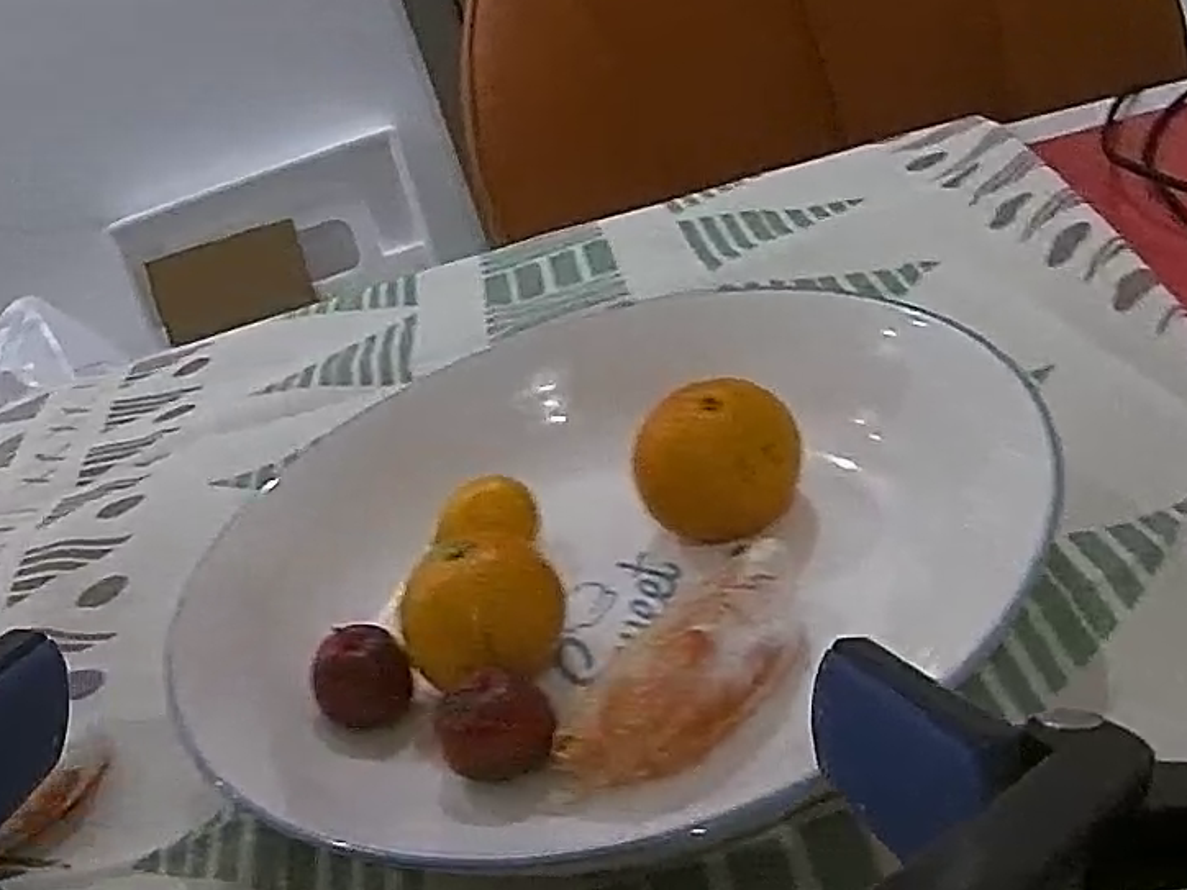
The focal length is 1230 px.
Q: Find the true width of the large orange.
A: 4.2 cm
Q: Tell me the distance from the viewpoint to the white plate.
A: 28.5 cm
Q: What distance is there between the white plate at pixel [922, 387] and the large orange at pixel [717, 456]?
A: 5.5 cm
